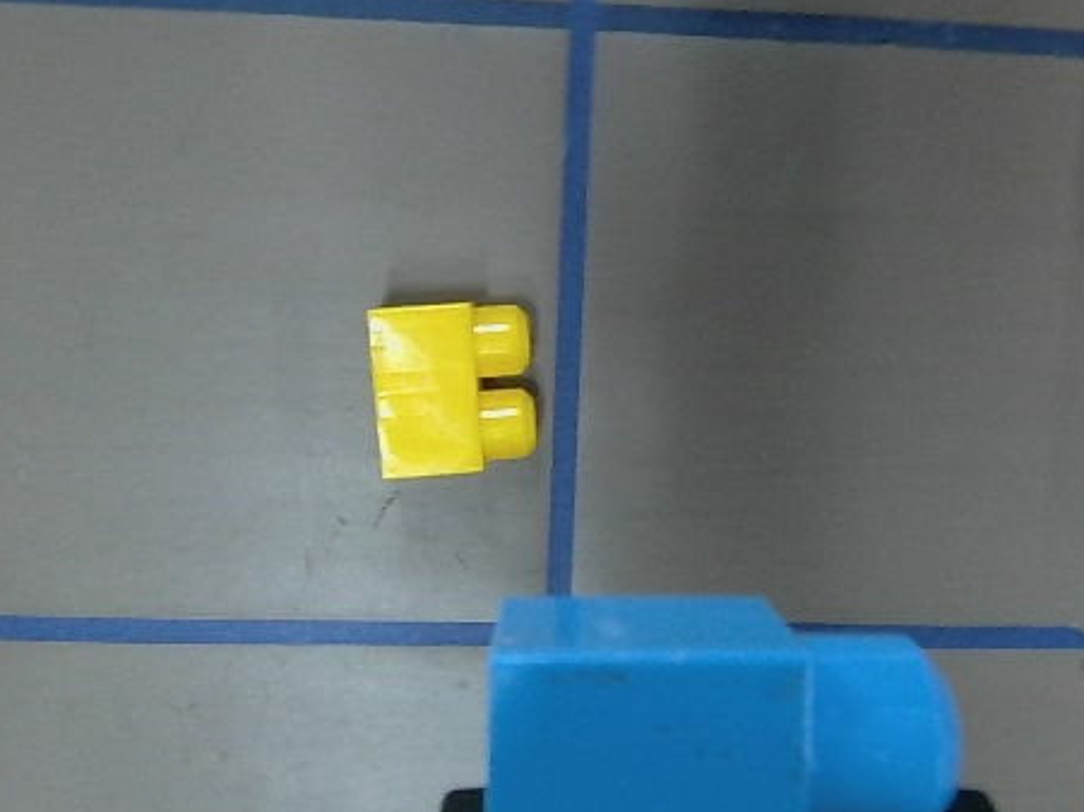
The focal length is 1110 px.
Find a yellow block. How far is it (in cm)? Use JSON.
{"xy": [443, 424], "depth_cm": 41.9}
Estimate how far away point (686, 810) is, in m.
0.128
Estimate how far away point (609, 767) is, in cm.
12.8
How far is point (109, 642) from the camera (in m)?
0.443
